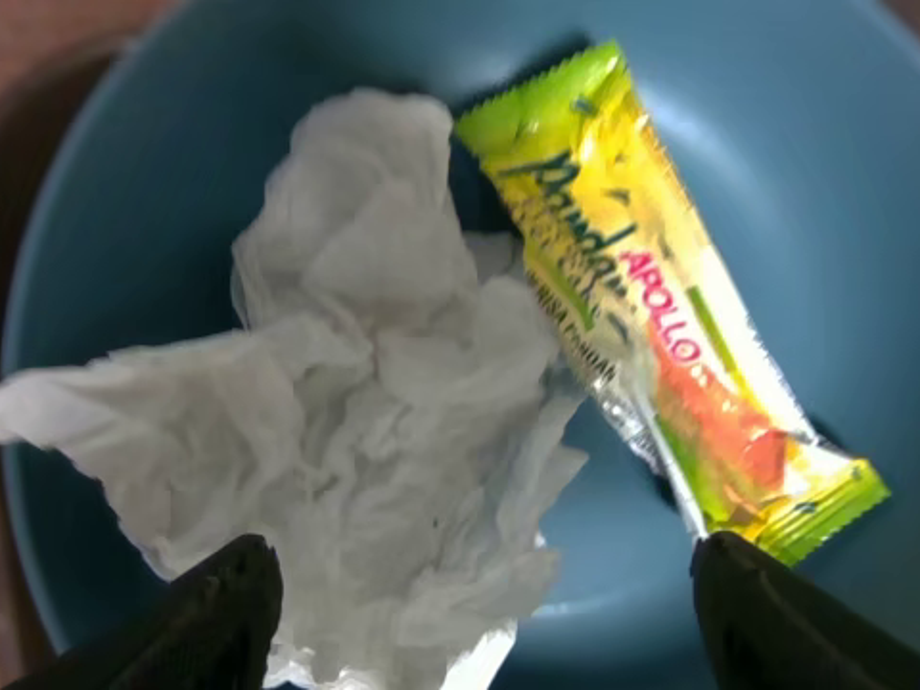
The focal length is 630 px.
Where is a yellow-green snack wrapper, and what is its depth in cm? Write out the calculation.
Position in the image: (627, 276)
Endpoints: (521, 86), (806, 555)
Apparent span = sqrt((806 - 521)^2 + (555 - 86)^2) = 549 px
Actual span: about 13.3 cm
Depth = focal length * actual span / apparent span = 630 * 13.3 / 549 = 15.3 cm
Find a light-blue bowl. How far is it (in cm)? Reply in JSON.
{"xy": [836, 156], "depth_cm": 15.2}
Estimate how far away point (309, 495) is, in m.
0.108
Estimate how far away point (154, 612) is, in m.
0.069
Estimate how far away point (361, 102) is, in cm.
13.2
